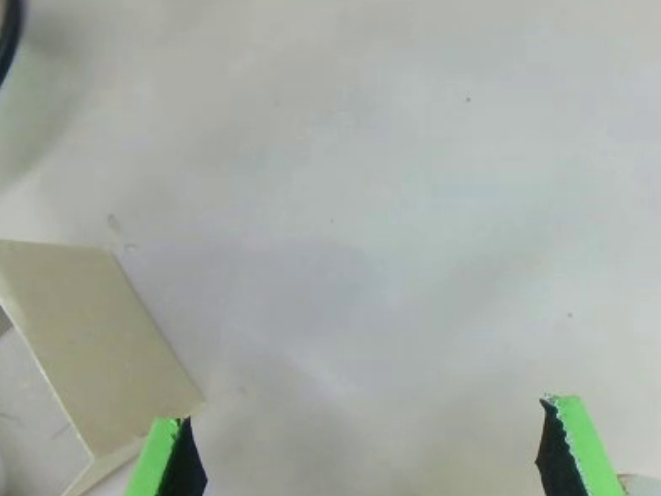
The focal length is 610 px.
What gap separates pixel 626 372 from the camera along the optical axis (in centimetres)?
22.0

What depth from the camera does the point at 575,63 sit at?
234 mm

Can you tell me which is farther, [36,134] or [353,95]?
[36,134]

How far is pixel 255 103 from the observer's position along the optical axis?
25.8 cm

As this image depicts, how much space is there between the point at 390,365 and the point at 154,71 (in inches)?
6.64

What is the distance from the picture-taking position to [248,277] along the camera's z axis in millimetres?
251

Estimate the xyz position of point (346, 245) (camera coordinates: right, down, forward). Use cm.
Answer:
(0.6, -0.1, 24.5)

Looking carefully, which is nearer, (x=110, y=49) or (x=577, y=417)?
(x=577, y=417)

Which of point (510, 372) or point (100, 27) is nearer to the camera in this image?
point (510, 372)

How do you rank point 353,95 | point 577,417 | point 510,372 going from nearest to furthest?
point 577,417 → point 510,372 → point 353,95

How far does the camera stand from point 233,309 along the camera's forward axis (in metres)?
0.251

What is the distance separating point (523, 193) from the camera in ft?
0.768

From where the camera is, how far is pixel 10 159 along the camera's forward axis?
28.0 cm

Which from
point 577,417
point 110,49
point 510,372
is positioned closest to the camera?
point 577,417

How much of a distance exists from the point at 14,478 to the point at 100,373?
0.131 metres

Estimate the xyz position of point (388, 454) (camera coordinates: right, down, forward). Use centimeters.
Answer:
(2.3, 8.3, 23.5)

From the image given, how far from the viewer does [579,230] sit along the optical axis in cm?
22.9

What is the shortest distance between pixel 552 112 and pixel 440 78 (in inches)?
1.89

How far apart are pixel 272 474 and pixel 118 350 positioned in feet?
0.271

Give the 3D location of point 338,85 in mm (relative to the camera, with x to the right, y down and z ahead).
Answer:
(3, -69, 252)

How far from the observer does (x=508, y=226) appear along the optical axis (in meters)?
0.234

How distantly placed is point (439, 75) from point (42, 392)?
0.759ft

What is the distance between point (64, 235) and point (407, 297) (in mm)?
160
